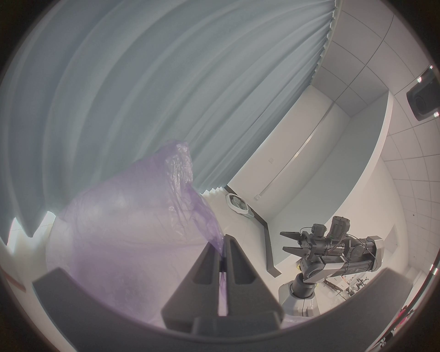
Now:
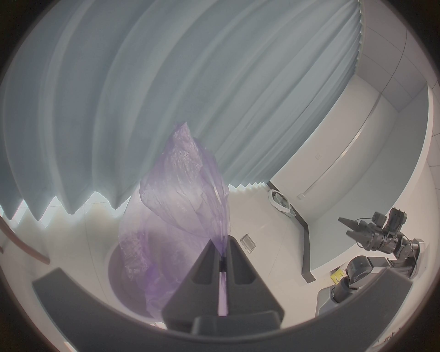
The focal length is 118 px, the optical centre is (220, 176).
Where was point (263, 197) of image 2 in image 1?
[221, 201]
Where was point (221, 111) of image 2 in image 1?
[170, 123]
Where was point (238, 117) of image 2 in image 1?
[187, 129]
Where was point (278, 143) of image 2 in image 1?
[231, 151]
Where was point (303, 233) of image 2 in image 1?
[264, 231]
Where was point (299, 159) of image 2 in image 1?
[254, 163]
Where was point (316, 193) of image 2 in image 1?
[271, 193]
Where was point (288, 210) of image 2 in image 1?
[246, 211]
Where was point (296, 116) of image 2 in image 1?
[248, 125]
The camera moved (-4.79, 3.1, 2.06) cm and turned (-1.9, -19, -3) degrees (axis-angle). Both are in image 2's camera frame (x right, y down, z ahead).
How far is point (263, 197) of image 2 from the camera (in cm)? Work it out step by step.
Same point in image 1: (221, 201)
Lens distortion: small
With the camera's turn undone = (221, 201) rotated by (1.9, 19, 3) degrees = (260, 199)
Disparity in x = 260 - 263 = -3 px, too small to triangulate
Depth by eye: about 152.1 cm
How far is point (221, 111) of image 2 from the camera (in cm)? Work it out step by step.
Same point in image 1: (170, 123)
Lens distortion: too large to triangulate
Depth by eye: about 47.4 cm
